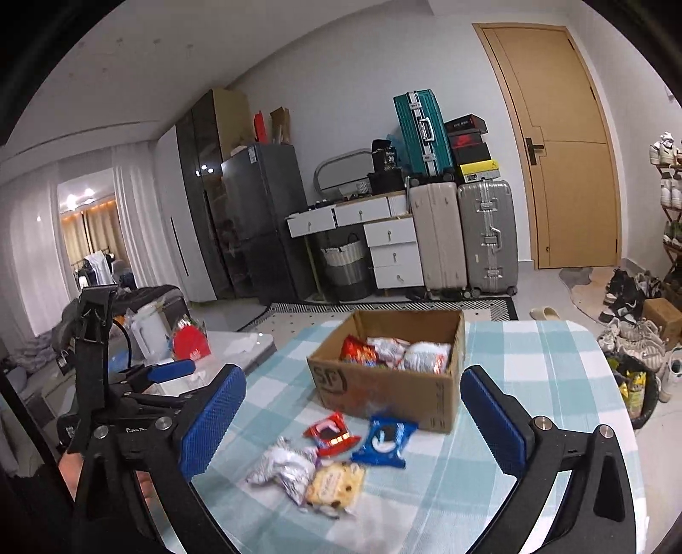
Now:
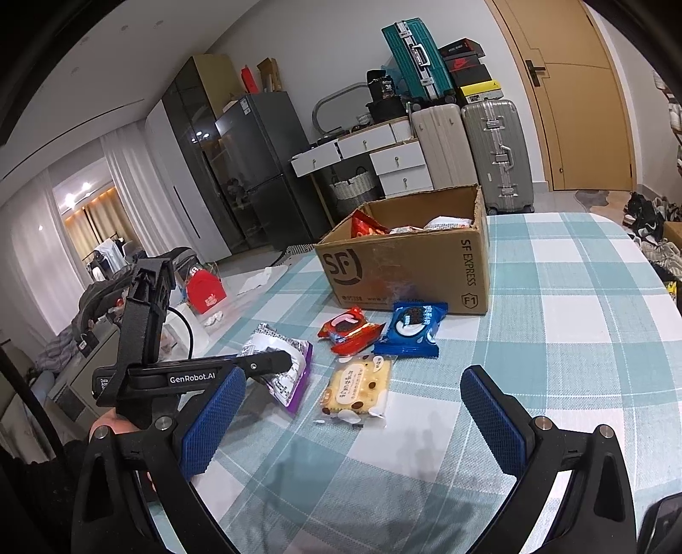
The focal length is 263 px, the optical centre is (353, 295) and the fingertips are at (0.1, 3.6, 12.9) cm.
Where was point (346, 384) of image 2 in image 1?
[327, 484]
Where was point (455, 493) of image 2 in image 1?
out of view
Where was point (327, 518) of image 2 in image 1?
out of view
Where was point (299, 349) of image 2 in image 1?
[287, 449]
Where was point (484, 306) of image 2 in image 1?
[450, 427]
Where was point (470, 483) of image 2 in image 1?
out of view
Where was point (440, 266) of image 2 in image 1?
[415, 397]
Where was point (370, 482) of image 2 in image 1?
out of view
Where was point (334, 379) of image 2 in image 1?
[316, 478]
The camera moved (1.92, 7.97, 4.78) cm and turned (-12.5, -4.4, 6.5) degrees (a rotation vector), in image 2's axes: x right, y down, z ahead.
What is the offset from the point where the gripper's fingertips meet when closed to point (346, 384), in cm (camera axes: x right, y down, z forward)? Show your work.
In image 1: (327, 484)
Lens distortion: too large to triangulate
Estimated depth ≈ 24.8 cm
Right of the camera ≈ -0.6 cm
Down from the camera ≈ 8.8 cm
Offset = (right, down, depth) − fingertips = (-0.6, 8.8, 24.8) − (0.1, 3.6, 12.9) = (-0.7, 5.2, 11.9) cm
Would the fingertips close on that exact spot? no
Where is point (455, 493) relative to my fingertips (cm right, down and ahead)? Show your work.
In image 1: out of view, so can't triangulate
Estimated depth ≈ 13.5 cm
Right of the camera ≈ 7.2 cm
Down from the camera ≈ 14.0 cm
Offset = (right, down, depth) − fingertips = (7.2, 14.0, 13.5) − (0.1, 3.6, 12.9) = (7.1, 10.4, 0.6) cm
Would the fingertips close on that exact spot? no
